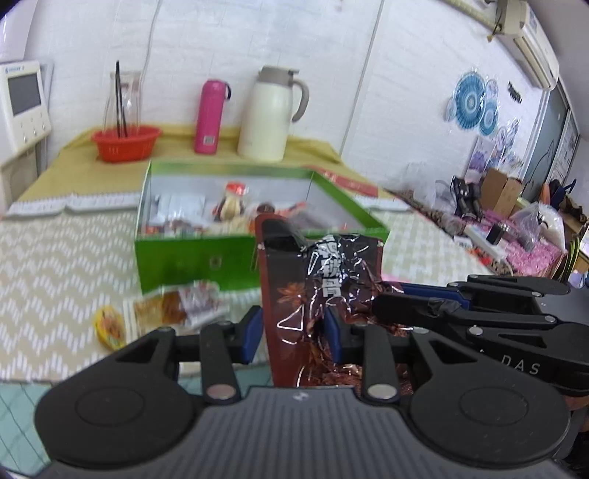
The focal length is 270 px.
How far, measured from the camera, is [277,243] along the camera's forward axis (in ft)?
0.583

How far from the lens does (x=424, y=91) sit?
36.07 inches

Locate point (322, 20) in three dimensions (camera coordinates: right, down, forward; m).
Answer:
(0.057, -0.680, 0.624)

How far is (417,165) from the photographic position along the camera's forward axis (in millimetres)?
1113

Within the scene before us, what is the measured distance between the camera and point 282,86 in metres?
0.617

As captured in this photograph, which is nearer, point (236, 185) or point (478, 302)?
point (478, 302)

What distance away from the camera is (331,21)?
63.5cm

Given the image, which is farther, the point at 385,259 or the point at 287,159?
the point at 287,159

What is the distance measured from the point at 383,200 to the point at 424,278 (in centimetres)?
29.8

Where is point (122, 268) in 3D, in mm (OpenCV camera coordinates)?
(-197, 25, 251)

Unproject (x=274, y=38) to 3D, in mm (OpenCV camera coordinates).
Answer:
(-82, -586, 614)

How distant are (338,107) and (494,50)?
1077 millimetres

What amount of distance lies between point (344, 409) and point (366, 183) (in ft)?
2.437

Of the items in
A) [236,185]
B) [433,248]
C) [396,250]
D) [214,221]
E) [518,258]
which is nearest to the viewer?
[214,221]

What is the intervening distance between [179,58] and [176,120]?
7.11 inches

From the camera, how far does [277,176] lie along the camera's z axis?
1.469 feet

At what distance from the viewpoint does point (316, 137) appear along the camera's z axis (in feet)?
2.826

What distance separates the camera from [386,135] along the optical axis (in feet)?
3.168

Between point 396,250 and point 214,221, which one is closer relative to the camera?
point 214,221

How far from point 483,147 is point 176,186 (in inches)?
62.46

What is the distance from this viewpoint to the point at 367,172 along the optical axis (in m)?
1.029

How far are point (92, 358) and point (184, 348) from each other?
0.504ft

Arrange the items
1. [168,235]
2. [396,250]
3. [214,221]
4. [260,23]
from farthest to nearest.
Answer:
[260,23]
[396,250]
[214,221]
[168,235]
